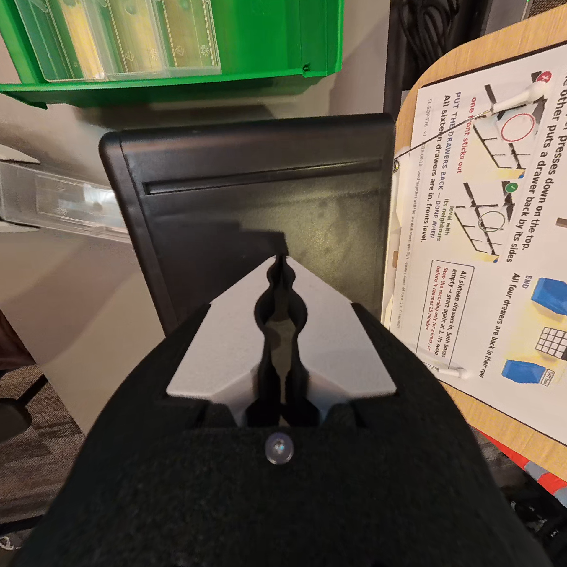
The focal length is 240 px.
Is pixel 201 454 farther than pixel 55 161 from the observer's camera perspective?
No

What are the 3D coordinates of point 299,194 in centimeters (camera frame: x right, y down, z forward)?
(1.0, -5.3, 14.0)

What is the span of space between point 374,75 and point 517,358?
0.353 meters

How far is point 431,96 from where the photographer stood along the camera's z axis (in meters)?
0.192

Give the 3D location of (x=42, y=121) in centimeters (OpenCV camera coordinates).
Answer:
(-27.7, -18.7, 27.3)

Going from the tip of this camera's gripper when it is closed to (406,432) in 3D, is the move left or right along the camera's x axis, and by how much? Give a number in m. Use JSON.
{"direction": "right", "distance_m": 0.029}

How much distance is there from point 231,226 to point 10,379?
5.274 feet

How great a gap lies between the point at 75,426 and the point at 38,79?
5.354ft

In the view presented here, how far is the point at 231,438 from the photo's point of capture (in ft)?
0.168

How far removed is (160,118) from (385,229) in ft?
0.988

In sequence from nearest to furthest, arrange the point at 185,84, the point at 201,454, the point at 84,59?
the point at 201,454 → the point at 185,84 → the point at 84,59

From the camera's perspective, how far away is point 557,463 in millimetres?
210

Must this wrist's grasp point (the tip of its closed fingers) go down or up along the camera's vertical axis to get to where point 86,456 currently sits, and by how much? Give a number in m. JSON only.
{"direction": "down", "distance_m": 0.053}

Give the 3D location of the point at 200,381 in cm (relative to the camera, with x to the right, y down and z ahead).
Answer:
(-2.3, 2.8, 6.7)

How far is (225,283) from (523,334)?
247mm

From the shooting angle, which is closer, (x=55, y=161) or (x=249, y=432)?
(x=249, y=432)

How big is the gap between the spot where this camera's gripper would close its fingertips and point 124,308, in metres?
0.339

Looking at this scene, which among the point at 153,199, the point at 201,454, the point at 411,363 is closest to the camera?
the point at 201,454

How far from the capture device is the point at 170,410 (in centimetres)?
6.0

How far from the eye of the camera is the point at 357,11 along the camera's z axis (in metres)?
0.274

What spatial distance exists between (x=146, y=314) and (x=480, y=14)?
0.588 meters

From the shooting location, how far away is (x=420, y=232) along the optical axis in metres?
0.233

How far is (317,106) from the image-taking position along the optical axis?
0.305 m

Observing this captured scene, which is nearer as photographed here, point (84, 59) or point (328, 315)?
point (328, 315)

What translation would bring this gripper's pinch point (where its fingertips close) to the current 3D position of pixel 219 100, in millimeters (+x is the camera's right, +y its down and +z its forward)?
(-76, -206, 136)

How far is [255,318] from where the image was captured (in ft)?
0.289

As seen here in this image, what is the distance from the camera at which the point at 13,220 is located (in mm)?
246
